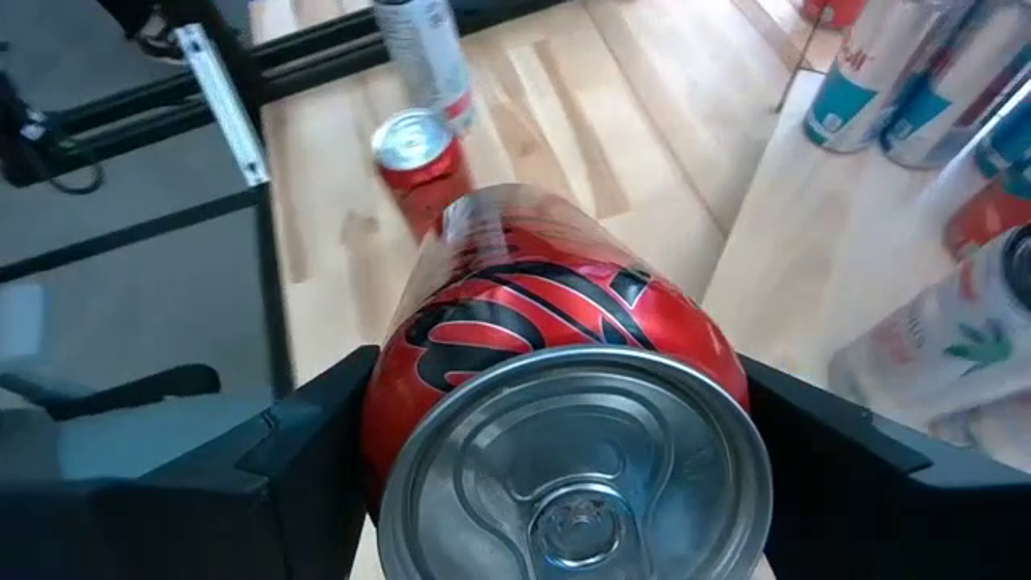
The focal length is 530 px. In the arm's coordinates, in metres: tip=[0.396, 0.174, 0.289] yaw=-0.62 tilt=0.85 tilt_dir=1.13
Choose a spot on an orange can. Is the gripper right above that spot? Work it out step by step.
Orange can: at (996, 210)
Going straight down, the gripper lands at: (562, 374)
Error right in the picture ≈ 0.245 m
Error up in the picture ≈ 0.150 m
Picture right, in the arm's axes = (cos(yaw), sin(yaw)) = (cos(-0.62), sin(-0.62)) = (0.814, -0.581)
Picture up, in the arm's axes = (-sin(yaw), cos(yaw)) = (0.581, 0.814)
Move = error right × picture right + error up × picture up = 0.245 × (0.814, -0.581) + 0.150 × (0.581, 0.814) = (0.287, -0.020) m
New position = tip + move = (0.396, 0.174) + (0.287, -0.020) = (0.683, 0.154) m
Length of the move = √(0.287² + (-0.020)²) = 0.288 m
Lined up (within 0.02 m)? 0.288 ≥ 0.02, so no
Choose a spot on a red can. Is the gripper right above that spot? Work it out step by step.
Red can: at (416, 147)
Going straight down, the gripper lands at: (562, 374)
Error right in the picture ≈ -0.111 m
Error up in the picture ≈ 0.217 m
Picture right, in the arm's axes = (cos(yaw), sin(yaw)) = (cos(-0.62), sin(-0.62)) = (0.814, -0.581)
Picture up, in the arm's axes = (-sin(yaw), cos(yaw)) = (0.581, 0.814)
Move = error right × picture right + error up × picture up = -0.111 × (0.814, -0.581) + 0.217 × (0.581, 0.814) = (0.036, 0.241) m
New position = tip + move = (0.396, 0.174) + (0.036, 0.241) = (0.432, 0.415) m
Length of the move = √(0.036² + 0.241²) = 0.244 m
Lined up (within 0.02 m)? 0.244 ≥ 0.02, so no
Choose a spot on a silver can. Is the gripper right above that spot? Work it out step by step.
Silver can: at (939, 361)
Going straight down, the gripper lands at: (562, 374)
Error right in the picture ≈ 0.155 m
Error up in the picture ≈ 0.043 m
Picture right, in the arm's axes = (cos(yaw), sin(yaw)) = (cos(-0.62), sin(-0.62)) = (0.814, -0.581)
Picture up, in the arm's axes = (-sin(yaw), cos(yaw)) = (0.581, 0.814)
Move = error right × picture right + error up × picture up = 0.155 × (0.814, -0.581) + 0.043 × (0.581, 0.814) = (0.151, -0.055) m
New position = tip + move = (0.396, 0.174) + (0.151, -0.055) = (0.547, 0.119) m
Length of the move = √(0.151² + (-0.055)²) = 0.161 m
Lined up (within 0.02 m)? 0.161 ≥ 0.02, so no
